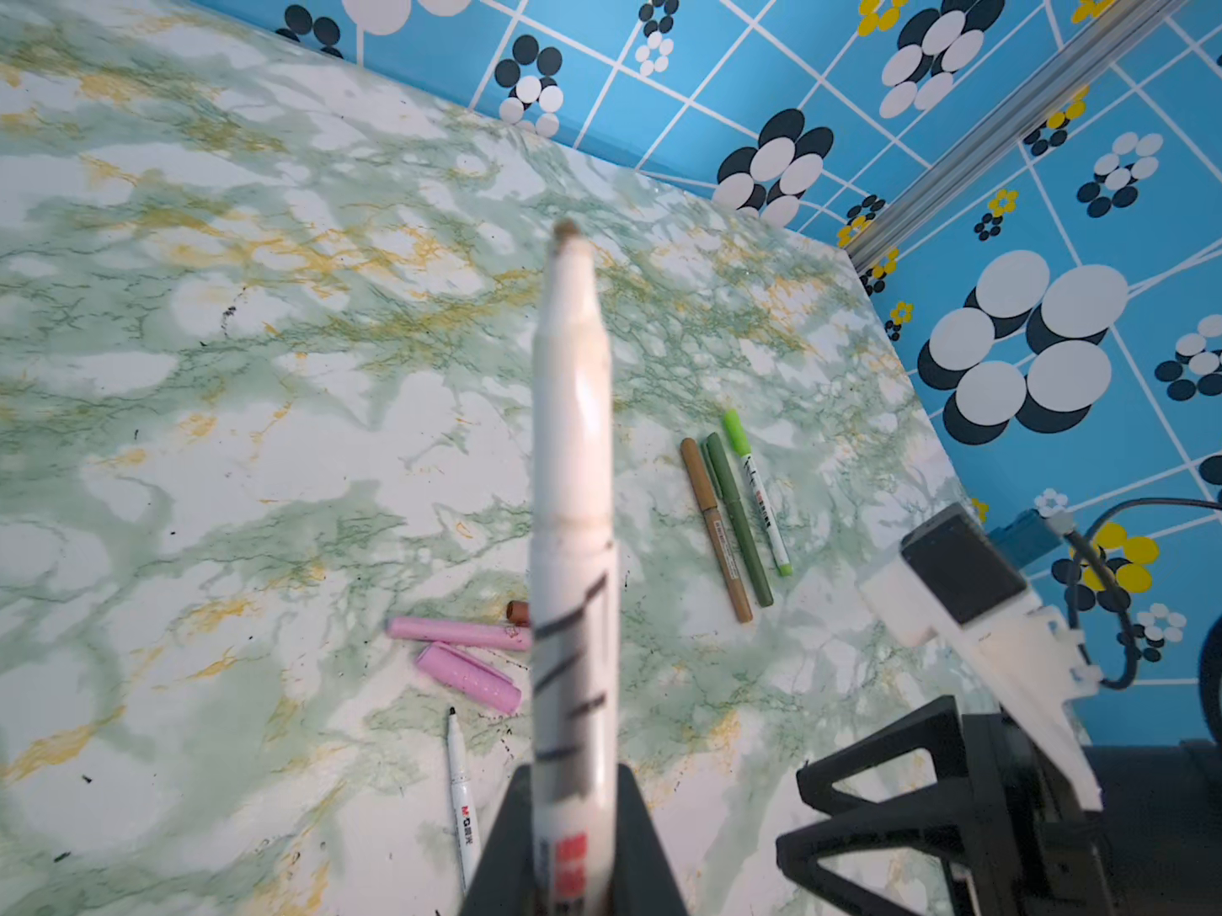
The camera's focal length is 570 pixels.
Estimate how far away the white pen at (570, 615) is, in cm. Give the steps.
True size ≈ 1.0 cm
Opposite edges: (530, 615), (618, 615)
Size in the image = 618 - 530 = 88 px
Distance from the camera = focal length * true size / size in the image = 570 * 1.0 / 88 = 6.5 cm
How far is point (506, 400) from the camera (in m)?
0.399
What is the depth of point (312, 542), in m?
0.295
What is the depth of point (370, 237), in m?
0.399
